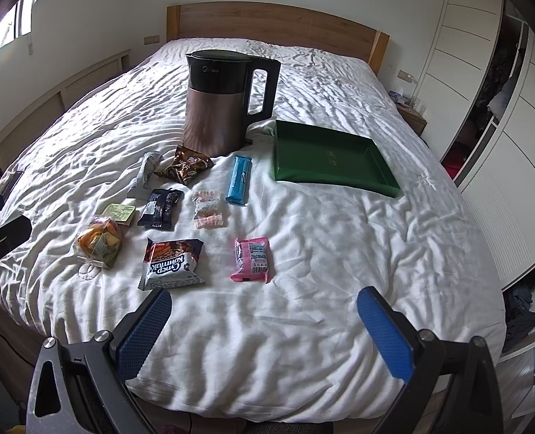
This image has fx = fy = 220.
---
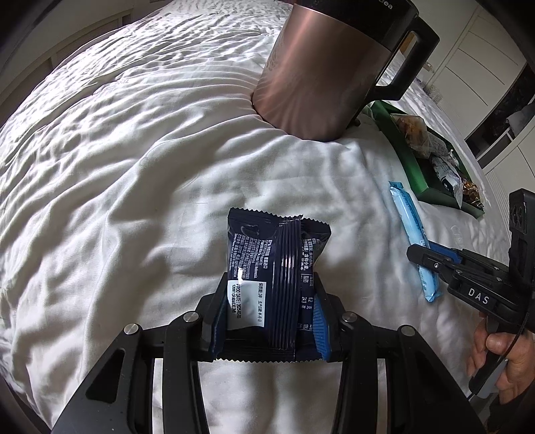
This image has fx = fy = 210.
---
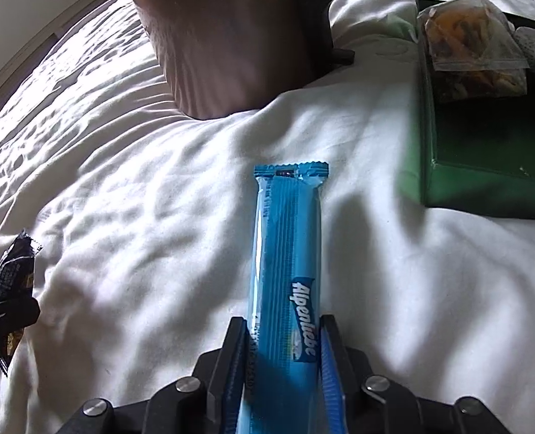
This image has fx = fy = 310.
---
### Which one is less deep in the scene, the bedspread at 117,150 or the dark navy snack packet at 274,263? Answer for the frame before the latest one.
dark navy snack packet

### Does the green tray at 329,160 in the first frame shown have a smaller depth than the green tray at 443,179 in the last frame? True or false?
false

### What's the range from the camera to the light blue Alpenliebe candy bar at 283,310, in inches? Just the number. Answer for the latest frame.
4.2

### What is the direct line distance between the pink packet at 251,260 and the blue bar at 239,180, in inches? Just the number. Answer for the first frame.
6.7

